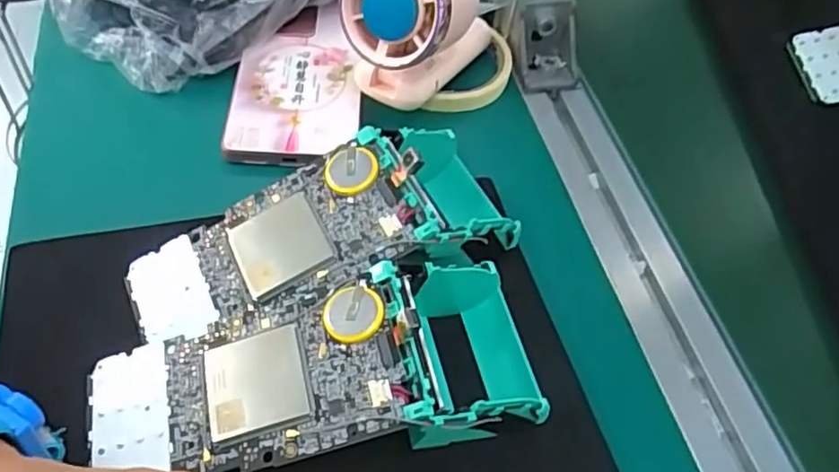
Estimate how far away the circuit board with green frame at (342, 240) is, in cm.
29.5
